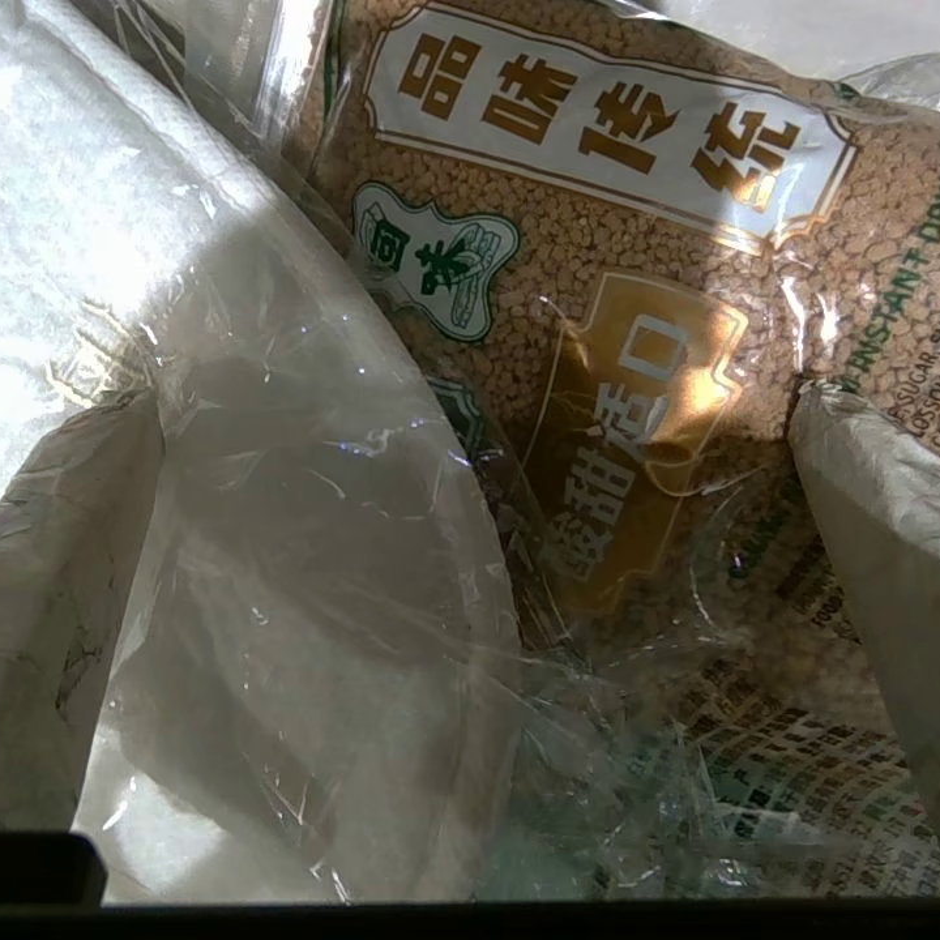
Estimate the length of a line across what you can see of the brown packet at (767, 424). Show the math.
Actual size ~ 10.4 cm
Opposite edges: (676, 713), (871, 101)
Apparent size = sqrt((871 - 676)**2 + (713 - 101)**2) = 642 px
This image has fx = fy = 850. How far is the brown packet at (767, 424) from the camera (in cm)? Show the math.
Depth = focal length * actual size / apparent size = 850 * 10.4 / 642 = 13.8 cm
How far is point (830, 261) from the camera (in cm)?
12.6
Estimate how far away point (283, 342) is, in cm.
12.3
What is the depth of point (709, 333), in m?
0.130
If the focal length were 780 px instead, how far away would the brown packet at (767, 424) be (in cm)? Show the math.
Depth = focal length * actual size / apparent size = 780 * 10.4 / 642 = 12.6 cm
